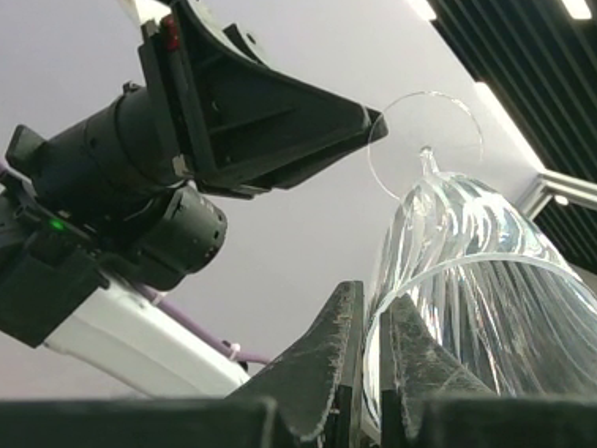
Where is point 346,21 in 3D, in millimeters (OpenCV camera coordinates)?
(66, -275, 838)

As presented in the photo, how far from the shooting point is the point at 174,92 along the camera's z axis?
0.328 metres

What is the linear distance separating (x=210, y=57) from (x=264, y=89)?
3.4 cm

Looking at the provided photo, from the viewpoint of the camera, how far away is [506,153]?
984mm

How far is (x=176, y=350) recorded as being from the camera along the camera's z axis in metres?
0.448

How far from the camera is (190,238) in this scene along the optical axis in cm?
41.8

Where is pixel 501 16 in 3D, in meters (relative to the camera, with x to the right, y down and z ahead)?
(0.992, -1.019, 2.931)

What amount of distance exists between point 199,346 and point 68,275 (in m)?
0.129

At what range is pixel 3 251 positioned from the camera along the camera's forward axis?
14.14 inches

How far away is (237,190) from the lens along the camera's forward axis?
336mm

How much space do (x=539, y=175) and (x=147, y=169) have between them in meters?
0.830

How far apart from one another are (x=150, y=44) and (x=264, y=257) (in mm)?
583

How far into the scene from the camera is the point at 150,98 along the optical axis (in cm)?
33.2

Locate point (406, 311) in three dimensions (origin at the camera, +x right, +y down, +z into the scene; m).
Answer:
(0.021, 0.017, 0.120)

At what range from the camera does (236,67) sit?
0.318m

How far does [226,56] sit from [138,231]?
0.459ft

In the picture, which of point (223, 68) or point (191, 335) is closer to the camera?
point (223, 68)

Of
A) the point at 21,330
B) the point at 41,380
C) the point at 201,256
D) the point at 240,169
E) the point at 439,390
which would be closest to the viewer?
the point at 439,390

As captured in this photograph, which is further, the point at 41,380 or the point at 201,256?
the point at 41,380

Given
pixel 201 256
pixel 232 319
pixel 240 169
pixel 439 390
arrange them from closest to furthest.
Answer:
pixel 439 390
pixel 240 169
pixel 201 256
pixel 232 319

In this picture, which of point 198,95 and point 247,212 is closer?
point 198,95

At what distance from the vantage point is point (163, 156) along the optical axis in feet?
1.150

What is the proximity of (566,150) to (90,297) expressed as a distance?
353.7 cm
